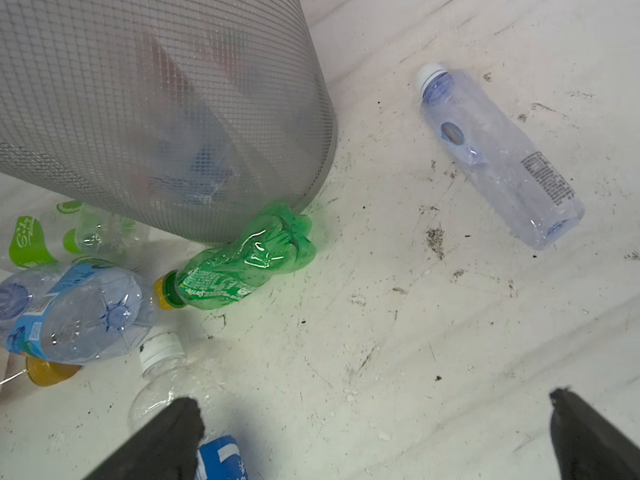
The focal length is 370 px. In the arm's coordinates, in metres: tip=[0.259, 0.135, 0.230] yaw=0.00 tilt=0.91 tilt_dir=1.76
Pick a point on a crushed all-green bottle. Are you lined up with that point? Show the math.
Crushed all-green bottle: pixel (272, 248)
Where the gripper would land if lowered vertically: (430, 388)
Gap right in the picture ≈ -0.110 m
Gap up in the picture ≈ 0.093 m
Picture right, in the arm's axes = (cos(yaw), sin(yaw)) = (cos(0.00), sin(0.00)) = (1.000, 0.000)
Picture up, in the arm's axes = (-sin(yaw), cos(yaw)) = (0.000, 1.000)
Move = gap right * picture right + gap up * picture up = -0.110 * (1.000, 0.000) + 0.093 * (0.000, 1.000) = (-0.110, 0.093) m
New position = tip + move = (0.259, 0.135) + (-0.110, 0.093) = (0.149, 0.228) m
Distance to move = sqrt((-0.110)^2 + 0.093^2) = 0.144 m
Lined up (within 0.02 m)? 0.144 >= 0.02, so no
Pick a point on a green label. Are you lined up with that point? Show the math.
Green label: pixel (28, 252)
Where the gripper would land if lowered vertically: (430, 388)
Gap right in the picture ≈ -0.358 m
Gap up in the picture ≈ 0.108 m
Picture right, in the arm's axes = (cos(yaw), sin(yaw)) = (cos(0.00), sin(0.00)) = (1.000, 0.000)
Picture up, in the arm's axes = (-sin(yaw), cos(yaw)) = (0.000, 1.000)
Move = gap right * picture right + gap up * picture up = -0.358 * (1.000, 0.000) + 0.108 * (0.000, 1.000) = (-0.358, 0.108) m
New position = tip + move = (0.259, 0.135) + (-0.358, 0.108) = (-0.099, 0.243) m
Distance to move = sqrt((-0.358)^2 + 0.108^2) = 0.374 m
Lined up (within 0.02 m)? 0.374 >= 0.02, so no
